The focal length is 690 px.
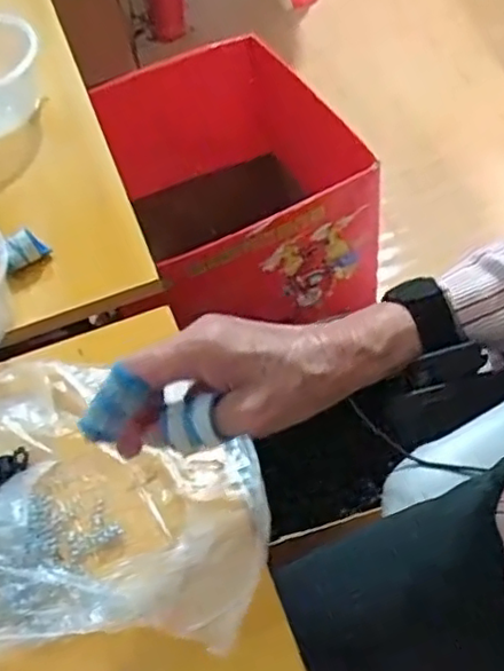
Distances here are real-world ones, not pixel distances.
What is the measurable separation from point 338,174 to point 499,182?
0.959 feet

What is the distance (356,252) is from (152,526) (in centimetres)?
56.6

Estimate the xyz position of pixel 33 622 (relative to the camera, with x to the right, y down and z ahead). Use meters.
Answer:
(-0.123, 0.162, 0.375)

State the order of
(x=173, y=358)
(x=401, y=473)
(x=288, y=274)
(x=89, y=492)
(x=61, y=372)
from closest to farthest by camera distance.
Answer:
(x=173, y=358) → (x=89, y=492) → (x=61, y=372) → (x=401, y=473) → (x=288, y=274)

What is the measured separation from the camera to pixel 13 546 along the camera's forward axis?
1.327 ft

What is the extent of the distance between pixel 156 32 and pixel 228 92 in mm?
760

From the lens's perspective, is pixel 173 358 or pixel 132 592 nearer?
pixel 173 358

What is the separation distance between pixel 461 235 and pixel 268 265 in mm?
556

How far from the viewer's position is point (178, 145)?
1099mm

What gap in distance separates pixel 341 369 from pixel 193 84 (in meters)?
0.807

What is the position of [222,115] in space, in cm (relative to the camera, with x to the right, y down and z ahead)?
(-4.2, -33.3, 110.5)

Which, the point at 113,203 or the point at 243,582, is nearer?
the point at 243,582

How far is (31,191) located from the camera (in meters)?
0.678

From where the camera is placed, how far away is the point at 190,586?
0.368 m

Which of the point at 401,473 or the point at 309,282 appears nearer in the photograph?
the point at 401,473

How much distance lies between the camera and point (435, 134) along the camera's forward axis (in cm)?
210.2

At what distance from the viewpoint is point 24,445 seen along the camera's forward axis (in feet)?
1.490

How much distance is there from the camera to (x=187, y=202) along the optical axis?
1.167 meters

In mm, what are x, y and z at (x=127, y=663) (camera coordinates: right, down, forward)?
(-68, 181, 361)

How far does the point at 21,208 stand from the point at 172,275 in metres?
0.176

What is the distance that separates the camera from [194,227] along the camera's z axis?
1.208 meters

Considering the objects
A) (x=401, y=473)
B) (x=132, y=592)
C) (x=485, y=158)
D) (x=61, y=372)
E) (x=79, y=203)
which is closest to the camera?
(x=132, y=592)

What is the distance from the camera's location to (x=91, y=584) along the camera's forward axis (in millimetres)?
379
